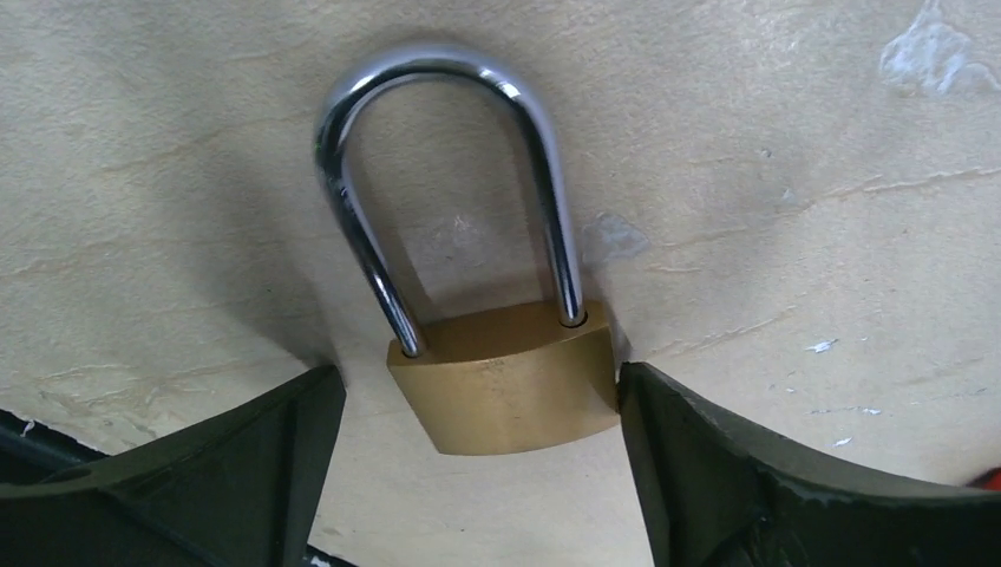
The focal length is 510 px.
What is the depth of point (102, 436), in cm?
16.1
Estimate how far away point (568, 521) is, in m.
0.231
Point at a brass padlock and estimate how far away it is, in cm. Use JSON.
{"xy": [502, 372], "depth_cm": 12.3}
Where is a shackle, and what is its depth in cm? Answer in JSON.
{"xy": [418, 62], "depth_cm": 8.8}
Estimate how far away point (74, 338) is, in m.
0.130
